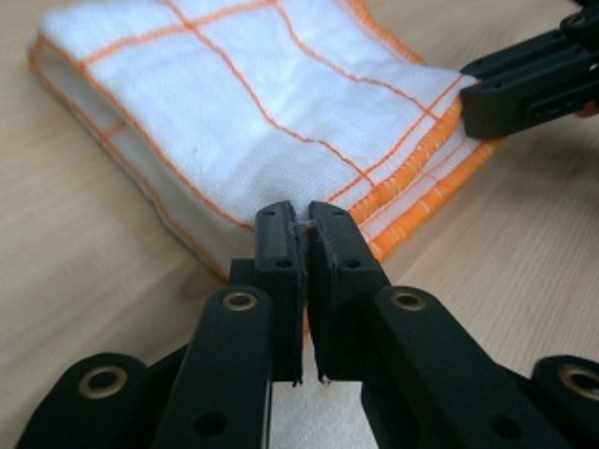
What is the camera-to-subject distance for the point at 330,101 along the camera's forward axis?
0.513 feet

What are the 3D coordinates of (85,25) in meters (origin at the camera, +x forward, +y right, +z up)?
(0.114, -0.063, 0.059)

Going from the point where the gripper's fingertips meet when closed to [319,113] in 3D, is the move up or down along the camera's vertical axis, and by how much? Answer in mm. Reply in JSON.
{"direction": "up", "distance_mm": 48}

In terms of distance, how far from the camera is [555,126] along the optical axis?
0.247 m

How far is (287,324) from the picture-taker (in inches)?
3.05

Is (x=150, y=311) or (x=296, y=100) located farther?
(x=296, y=100)

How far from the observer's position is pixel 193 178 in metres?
0.105

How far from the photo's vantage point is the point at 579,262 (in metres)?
0.191

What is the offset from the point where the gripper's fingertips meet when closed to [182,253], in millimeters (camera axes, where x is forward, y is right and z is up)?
(12, -36, -2)

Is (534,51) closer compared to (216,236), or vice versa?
(216,236)

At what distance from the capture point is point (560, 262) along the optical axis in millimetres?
187

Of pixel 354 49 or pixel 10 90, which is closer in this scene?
pixel 10 90

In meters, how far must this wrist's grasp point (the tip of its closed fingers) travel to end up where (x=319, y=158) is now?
0.029

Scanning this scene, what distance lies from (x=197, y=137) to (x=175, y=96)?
0.052ft

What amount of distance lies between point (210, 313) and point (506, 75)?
14.2cm

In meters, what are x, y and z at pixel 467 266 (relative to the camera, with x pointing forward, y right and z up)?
(0.167, 0.066, -0.017)

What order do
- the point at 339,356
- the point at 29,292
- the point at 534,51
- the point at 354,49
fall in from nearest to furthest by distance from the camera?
the point at 339,356 < the point at 29,292 < the point at 534,51 < the point at 354,49

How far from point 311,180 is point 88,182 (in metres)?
0.075

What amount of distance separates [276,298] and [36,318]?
0.238 feet

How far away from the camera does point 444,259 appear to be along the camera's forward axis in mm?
165

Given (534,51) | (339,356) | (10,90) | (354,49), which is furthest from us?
(354,49)

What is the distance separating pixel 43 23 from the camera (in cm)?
11.3

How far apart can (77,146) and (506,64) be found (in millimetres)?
160

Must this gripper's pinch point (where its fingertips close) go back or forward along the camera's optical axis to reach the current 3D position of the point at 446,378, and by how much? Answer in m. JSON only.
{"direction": "back", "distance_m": 0.059}

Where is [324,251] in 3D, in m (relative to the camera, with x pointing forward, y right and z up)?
(0.083, 0.005, -0.005)

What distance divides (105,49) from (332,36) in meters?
0.102

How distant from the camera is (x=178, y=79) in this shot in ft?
0.400
